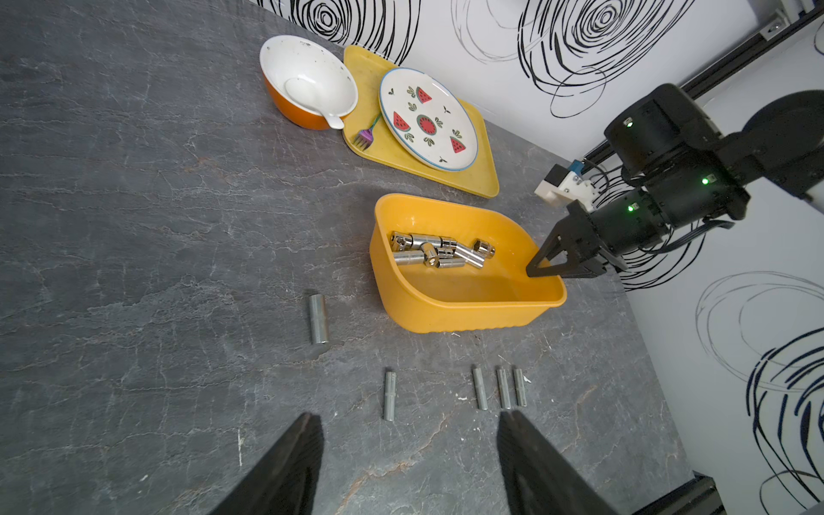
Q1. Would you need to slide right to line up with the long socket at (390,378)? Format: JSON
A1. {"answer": false}

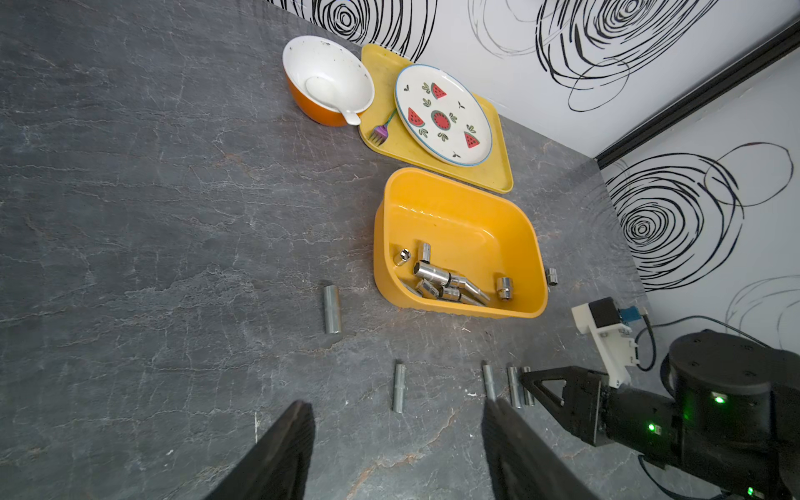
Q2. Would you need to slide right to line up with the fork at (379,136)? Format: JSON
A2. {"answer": false}

